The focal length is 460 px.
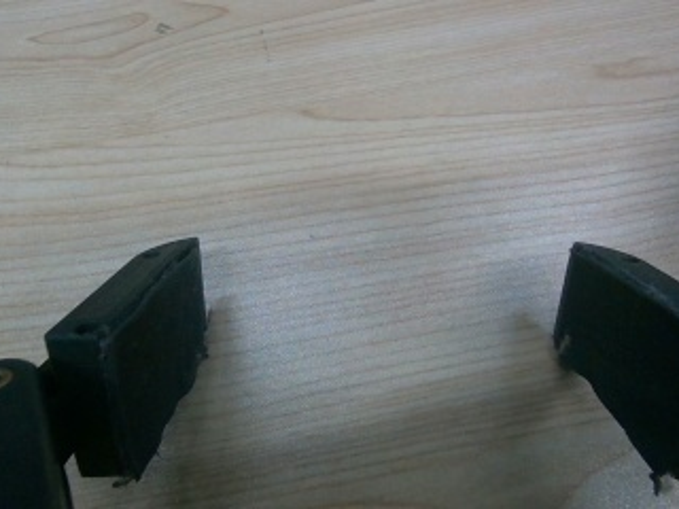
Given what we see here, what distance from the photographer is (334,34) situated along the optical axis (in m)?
0.17

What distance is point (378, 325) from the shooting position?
0.13m

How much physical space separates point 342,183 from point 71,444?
0.339ft

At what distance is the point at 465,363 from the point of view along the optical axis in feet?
0.43

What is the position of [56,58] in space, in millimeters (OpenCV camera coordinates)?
(-101, -70, 163)

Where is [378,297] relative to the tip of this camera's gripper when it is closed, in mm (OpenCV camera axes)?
(2, 5, 23)

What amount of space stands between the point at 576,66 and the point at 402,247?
9.6 cm

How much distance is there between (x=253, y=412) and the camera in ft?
0.41

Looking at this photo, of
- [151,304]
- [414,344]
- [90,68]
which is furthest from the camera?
[90,68]

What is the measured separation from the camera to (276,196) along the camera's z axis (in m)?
0.15

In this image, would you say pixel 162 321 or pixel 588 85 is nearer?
pixel 162 321

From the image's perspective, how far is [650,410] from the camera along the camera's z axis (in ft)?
0.25

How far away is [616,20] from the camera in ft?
0.56

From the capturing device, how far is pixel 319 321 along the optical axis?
0.440 ft

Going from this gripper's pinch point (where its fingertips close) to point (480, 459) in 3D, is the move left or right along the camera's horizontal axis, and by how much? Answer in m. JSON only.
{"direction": "right", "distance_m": 0.028}

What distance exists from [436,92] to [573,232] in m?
0.07

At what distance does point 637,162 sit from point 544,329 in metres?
0.07

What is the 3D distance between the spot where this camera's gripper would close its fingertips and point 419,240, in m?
0.04

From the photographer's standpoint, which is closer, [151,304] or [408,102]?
[151,304]

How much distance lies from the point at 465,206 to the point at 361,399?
0.07 meters

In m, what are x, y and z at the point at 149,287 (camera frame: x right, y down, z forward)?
(-0.032, 0.006, 0.078)

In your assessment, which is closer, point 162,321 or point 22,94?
point 162,321

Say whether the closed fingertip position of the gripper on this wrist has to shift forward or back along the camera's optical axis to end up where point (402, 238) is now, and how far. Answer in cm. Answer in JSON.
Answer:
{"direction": "forward", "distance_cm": 2.9}

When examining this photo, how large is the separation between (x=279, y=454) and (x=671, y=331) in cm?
9.5

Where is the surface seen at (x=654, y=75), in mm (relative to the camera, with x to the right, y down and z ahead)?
(113, -64, 164)

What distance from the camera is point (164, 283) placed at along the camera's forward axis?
0.273 ft

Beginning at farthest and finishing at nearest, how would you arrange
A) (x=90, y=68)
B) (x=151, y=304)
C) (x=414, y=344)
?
(x=90, y=68) > (x=414, y=344) > (x=151, y=304)
